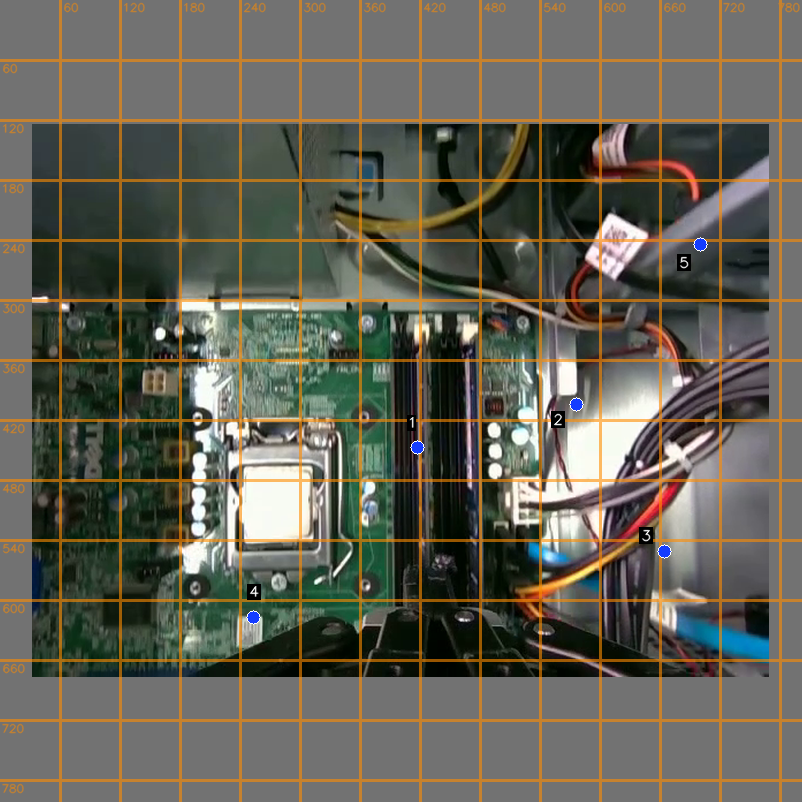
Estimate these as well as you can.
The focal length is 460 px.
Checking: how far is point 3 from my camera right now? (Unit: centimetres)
Approximately 23.2 cm
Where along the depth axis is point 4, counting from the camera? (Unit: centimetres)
Approximately 20.1 cm
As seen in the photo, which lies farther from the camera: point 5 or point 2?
Point 2
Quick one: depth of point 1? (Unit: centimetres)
Approximately 20.5 cm
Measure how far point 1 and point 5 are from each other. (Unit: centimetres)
Approximately 12.7 cm
